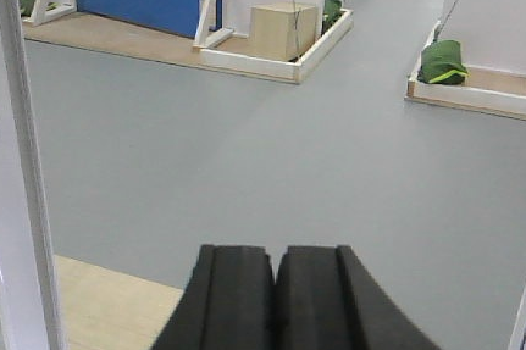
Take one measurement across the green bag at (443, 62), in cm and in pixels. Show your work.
Actual size ≈ 17.9 cm
Endpoints: (421, 62), (461, 62)
Apparent size = 461 - 421 = 40 px
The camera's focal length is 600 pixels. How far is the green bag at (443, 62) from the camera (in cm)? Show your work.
Distance = focal length · actual size / apparent size = 600 · 17.9 / 40 = 268.5 cm
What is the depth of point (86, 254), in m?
1.69
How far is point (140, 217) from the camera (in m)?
1.86
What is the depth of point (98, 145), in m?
2.28
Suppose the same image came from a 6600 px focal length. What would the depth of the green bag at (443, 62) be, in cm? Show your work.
Distance = focal length · actual size / apparent size = 6600 · 17.9 / 40 = 2953.5 cm
